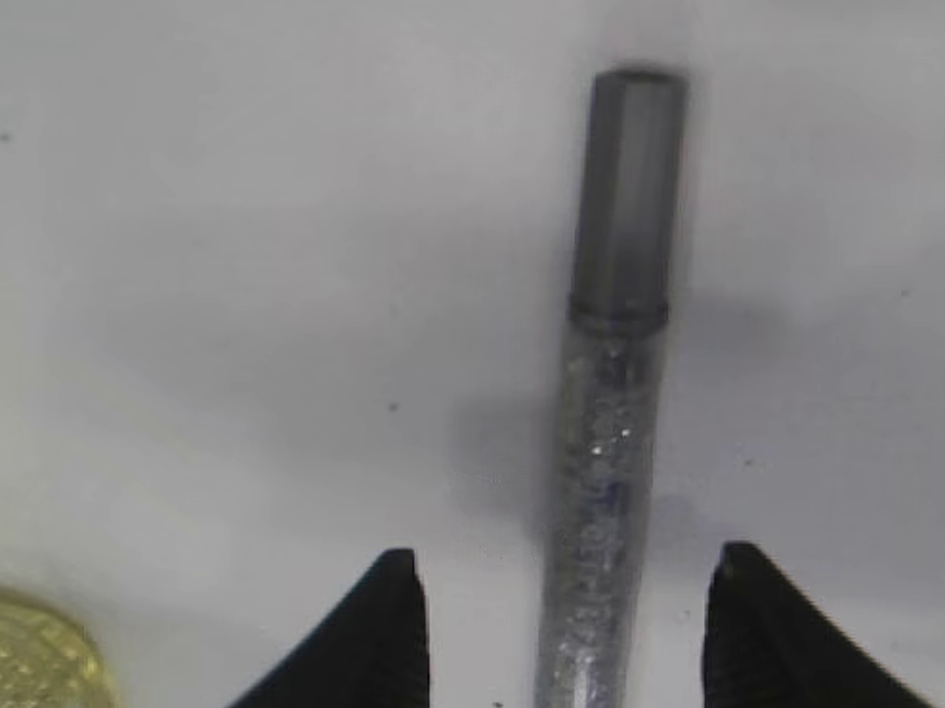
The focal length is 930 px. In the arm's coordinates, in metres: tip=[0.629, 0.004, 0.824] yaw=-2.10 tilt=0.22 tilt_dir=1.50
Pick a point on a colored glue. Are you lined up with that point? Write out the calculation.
Colored glue: at (604, 529)
Going straight down, the gripper lands at: (581, 498)
Gap right in the image ≈ 0.003 m
Gap up in the image ≈ -0.005 m
Image right, in the arm's axes = (cos(yaw), sin(yaw)) = (cos(-2.10), sin(-2.10)) = (-0.505, -0.863)
Image up, in the arm's axes = (-sin(yaw), cos(yaw)) = (0.863, -0.505)
Move = gap right * image right + gap up * image up = 0.003 * (-0.505, -0.863) + (-0.005) * (0.863, -0.505) = (-0.006, 0.000) m
New position = tip + move = (0.629, 0.004) + (-0.006, 0.000) = (0.623, 0.004) m
Distance to move = sqrt((-0.006)^2 + 0.000^2) = 0.006 m
Lined up (within 0.02 m)? 0.006 < 0.02, so yes
